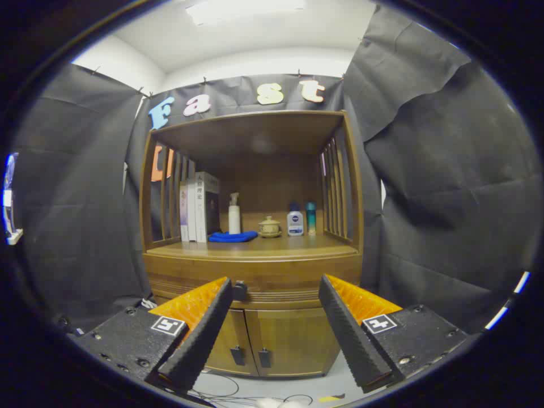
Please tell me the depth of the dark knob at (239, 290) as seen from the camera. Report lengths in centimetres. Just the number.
32.6
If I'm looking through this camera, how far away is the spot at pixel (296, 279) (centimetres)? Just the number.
35.7
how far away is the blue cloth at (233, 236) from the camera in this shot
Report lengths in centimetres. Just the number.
58.5
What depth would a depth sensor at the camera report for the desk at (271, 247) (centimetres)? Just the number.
49.3
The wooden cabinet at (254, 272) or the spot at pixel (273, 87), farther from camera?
spot at pixel (273, 87)
